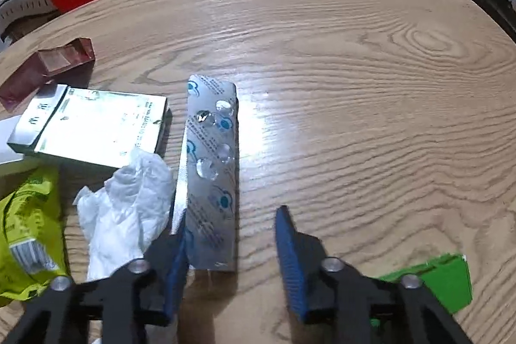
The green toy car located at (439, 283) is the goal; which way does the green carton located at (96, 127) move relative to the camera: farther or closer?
closer
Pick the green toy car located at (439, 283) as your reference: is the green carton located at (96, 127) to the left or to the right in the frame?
left
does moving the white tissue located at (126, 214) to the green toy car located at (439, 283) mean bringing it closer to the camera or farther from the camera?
closer
